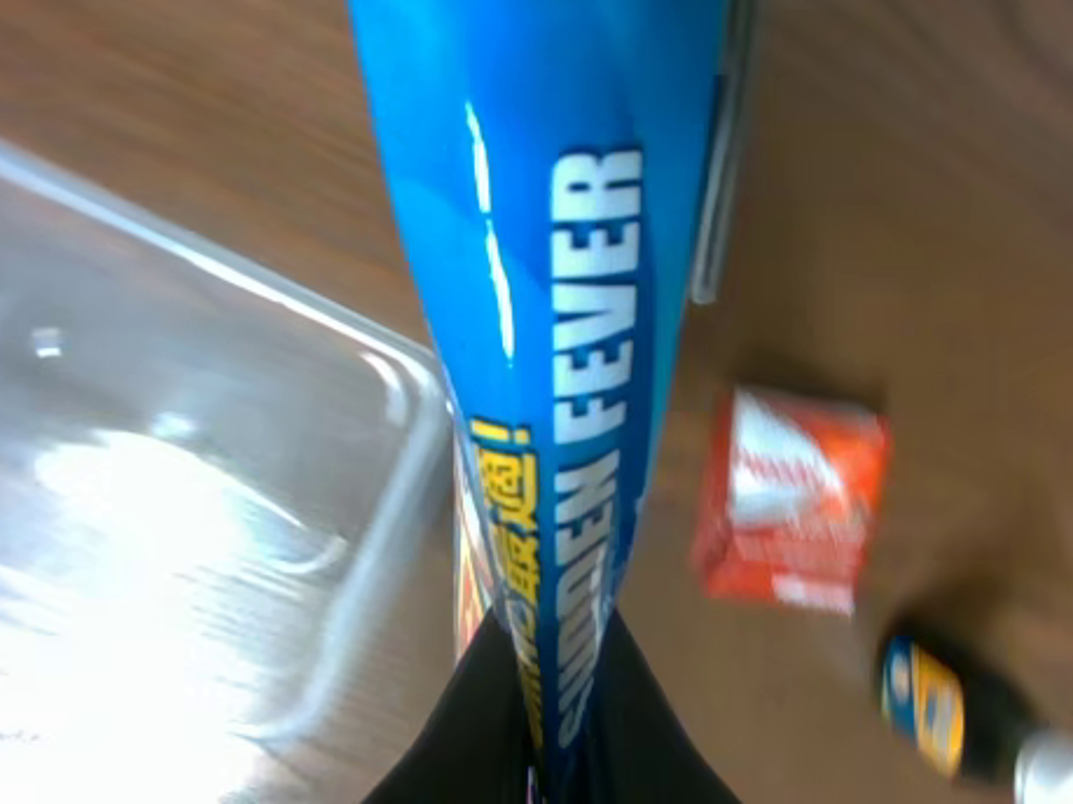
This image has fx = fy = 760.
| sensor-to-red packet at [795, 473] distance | 31.5cm. |
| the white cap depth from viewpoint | 25.9cm. |
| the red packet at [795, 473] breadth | 7.3cm. |
